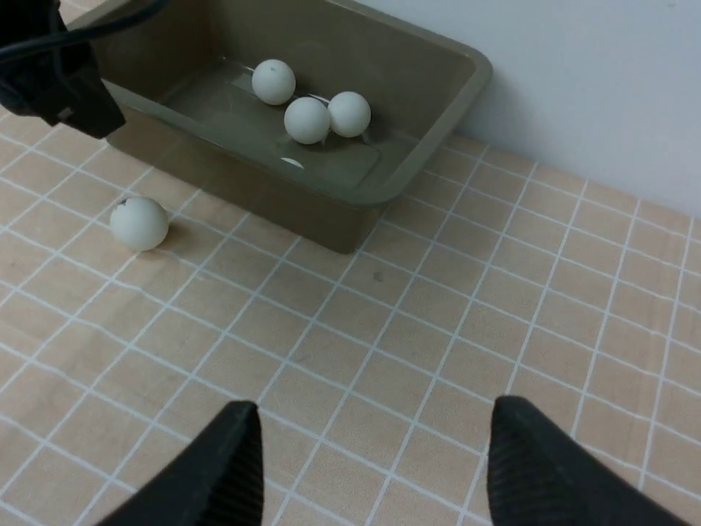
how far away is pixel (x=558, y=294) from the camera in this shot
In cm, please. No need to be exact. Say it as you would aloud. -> fifty-two centimetres
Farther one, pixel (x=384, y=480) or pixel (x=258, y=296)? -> pixel (x=258, y=296)
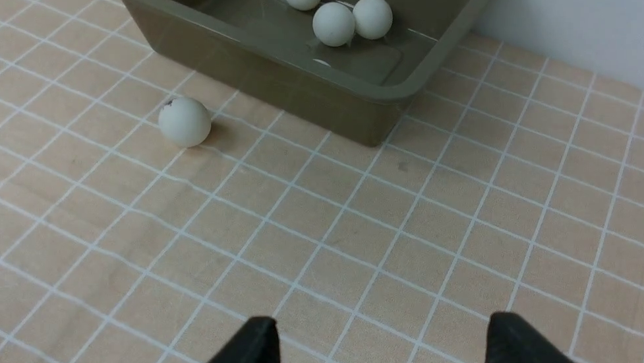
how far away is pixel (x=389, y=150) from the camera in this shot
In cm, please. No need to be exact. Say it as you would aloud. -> fifty-two centimetres
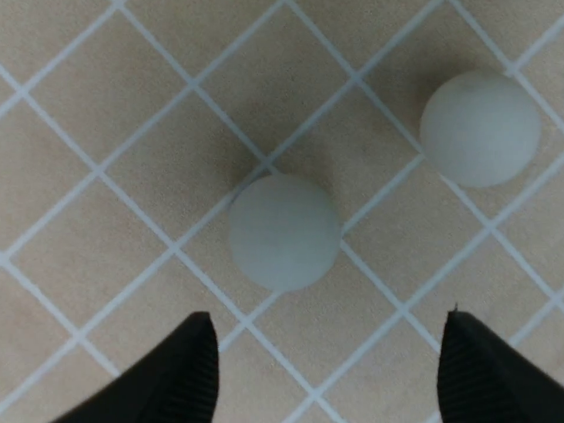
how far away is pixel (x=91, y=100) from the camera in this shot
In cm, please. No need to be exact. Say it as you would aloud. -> twenty centimetres
